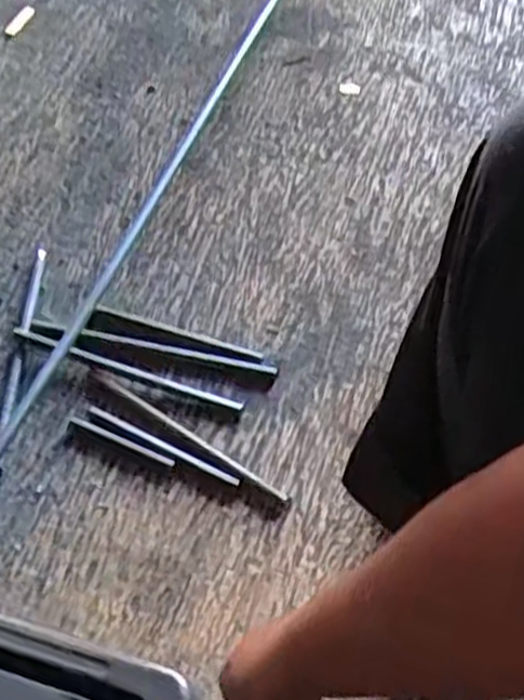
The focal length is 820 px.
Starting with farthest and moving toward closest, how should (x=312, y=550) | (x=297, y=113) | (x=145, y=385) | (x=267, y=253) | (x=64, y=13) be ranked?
(x=64, y=13)
(x=297, y=113)
(x=267, y=253)
(x=145, y=385)
(x=312, y=550)

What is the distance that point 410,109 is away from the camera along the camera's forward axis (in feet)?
3.40

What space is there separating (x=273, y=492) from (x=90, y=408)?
0.20 m

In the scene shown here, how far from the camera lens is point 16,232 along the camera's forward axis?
936mm

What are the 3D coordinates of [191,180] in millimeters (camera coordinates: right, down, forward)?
(-81, -198, 980)

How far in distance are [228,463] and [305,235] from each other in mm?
300

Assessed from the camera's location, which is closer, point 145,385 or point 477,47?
point 145,385

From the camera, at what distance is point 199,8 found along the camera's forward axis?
1.16 meters

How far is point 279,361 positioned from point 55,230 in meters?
0.30

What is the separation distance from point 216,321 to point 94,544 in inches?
10.40

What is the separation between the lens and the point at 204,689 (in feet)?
2.15

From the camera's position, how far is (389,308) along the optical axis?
2.859 feet

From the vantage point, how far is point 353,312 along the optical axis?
0.87 meters

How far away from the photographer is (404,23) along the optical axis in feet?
3.73

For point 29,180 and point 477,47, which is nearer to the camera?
point 29,180

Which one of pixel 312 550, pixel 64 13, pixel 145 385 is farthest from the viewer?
pixel 64 13

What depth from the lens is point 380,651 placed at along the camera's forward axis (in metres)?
0.37

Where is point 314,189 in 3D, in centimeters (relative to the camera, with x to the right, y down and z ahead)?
(6.3, -18.6, 96.5)

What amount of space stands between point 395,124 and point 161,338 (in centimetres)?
41.7

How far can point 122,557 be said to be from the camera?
0.72 meters

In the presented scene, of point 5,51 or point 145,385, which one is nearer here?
point 145,385

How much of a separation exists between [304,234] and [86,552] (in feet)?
1.39

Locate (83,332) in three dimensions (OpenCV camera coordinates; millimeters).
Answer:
(-180, -17, 844)
